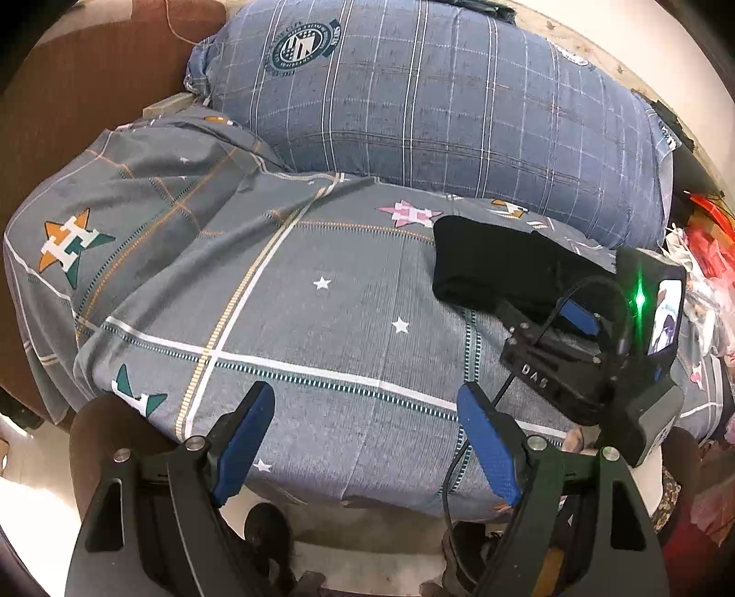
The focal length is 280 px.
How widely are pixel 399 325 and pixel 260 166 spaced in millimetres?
417

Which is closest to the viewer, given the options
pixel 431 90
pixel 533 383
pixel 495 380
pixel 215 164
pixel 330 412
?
pixel 533 383

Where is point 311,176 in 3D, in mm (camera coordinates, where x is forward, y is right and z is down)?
(497, -105, -256)

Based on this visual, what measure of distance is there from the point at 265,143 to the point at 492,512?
2.279ft

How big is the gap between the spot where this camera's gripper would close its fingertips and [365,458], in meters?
0.106

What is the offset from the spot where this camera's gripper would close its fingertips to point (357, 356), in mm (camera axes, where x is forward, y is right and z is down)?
(111, -7, 6)

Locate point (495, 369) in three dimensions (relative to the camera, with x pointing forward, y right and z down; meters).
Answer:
(0.241, 0.121, 0.057)

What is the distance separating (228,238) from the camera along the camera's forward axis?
11.78 inches

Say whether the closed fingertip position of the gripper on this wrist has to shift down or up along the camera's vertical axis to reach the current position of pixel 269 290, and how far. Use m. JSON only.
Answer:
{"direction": "up", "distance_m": 0.054}

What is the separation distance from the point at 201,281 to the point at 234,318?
0.242 ft

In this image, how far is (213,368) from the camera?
0.222 meters

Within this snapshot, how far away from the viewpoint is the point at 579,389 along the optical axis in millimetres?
128

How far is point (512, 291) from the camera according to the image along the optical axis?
0.837 ft

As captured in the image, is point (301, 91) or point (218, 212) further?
point (301, 91)

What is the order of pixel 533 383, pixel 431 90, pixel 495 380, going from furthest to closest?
pixel 431 90, pixel 495 380, pixel 533 383

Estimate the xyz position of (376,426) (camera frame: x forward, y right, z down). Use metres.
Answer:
(0.210, 0.009, 0.093)

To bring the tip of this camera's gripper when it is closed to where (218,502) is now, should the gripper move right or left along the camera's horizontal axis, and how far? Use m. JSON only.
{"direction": "left", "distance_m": 0.039}

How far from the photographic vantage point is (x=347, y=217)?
37.9 cm

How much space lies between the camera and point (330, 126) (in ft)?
1.528

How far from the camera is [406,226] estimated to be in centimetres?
37.2

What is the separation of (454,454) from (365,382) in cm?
9.7

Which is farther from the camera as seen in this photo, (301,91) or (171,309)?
(301,91)

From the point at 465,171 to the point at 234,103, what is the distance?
0.511m

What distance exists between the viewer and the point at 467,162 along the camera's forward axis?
0.483 metres

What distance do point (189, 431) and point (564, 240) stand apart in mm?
615

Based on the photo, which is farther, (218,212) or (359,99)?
(359,99)

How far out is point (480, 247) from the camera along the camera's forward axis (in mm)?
286
